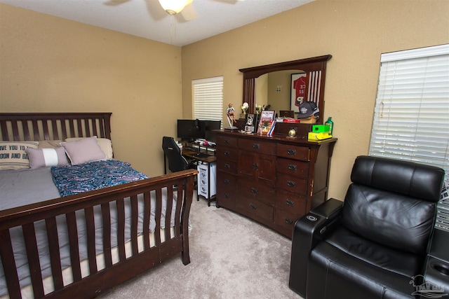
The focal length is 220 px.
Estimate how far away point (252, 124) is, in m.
2.848
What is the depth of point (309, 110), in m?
2.383
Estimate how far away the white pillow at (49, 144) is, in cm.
270.9
